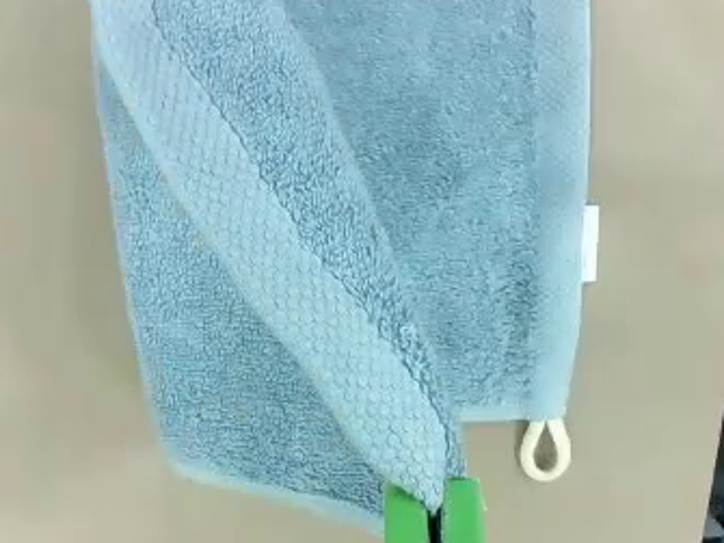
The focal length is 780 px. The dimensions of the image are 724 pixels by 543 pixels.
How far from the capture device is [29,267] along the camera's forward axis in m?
0.272

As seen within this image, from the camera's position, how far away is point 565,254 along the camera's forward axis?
29.3 centimetres

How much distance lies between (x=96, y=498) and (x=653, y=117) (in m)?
0.270

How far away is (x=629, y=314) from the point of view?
30.9 cm

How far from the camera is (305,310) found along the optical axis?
13.9cm

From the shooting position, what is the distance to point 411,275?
0.292 m

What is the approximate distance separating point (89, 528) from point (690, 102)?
301mm

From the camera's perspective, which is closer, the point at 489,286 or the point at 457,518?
the point at 457,518

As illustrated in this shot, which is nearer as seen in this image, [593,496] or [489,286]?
[489,286]

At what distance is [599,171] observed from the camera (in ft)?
0.963

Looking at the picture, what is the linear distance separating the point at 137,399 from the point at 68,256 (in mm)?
60

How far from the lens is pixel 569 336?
0.303 meters

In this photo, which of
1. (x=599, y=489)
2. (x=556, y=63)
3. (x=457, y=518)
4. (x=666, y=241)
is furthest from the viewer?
(x=599, y=489)

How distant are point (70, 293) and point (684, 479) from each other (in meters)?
0.279

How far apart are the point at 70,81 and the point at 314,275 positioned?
16.8 centimetres

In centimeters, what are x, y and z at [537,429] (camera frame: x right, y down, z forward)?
(7.3, 6.5, 31.5)

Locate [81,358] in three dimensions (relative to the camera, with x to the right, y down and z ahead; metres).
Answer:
(-0.107, 0.031, 0.283)

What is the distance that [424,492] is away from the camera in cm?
13.5

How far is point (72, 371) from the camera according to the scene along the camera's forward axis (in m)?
0.284

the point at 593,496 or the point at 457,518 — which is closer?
the point at 457,518

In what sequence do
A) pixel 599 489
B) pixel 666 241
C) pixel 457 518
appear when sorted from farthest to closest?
pixel 599 489, pixel 666 241, pixel 457 518

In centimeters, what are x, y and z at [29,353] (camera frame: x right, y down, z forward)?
(-12.8, 2.9, 28.0)

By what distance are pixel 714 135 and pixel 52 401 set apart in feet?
0.934
